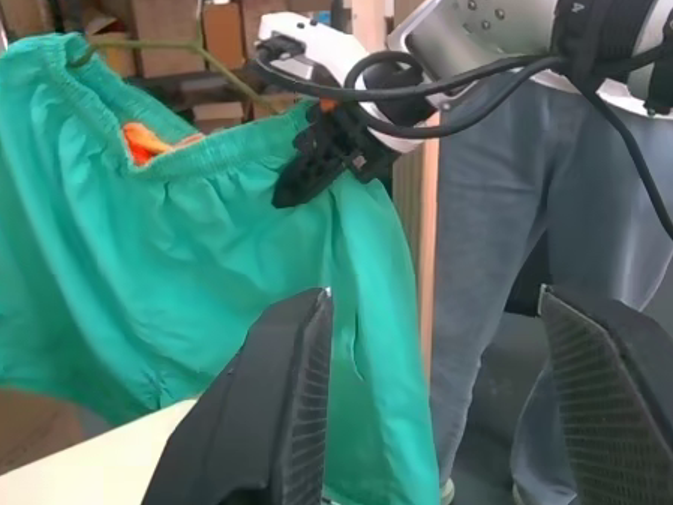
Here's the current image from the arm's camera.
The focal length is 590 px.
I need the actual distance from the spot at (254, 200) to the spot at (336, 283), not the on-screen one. That's roughly 0.087 m.
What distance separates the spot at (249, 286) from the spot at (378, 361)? Just about 0.120 m.
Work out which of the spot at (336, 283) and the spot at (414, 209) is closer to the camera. The spot at (336, 283) is the nearer one.
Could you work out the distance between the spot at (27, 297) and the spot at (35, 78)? About 0.195 m, straight-line.
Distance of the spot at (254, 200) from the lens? The camera is 0.443 m from the spot at (254, 200).
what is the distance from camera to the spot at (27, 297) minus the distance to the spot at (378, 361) It's 0.108 m deeper.
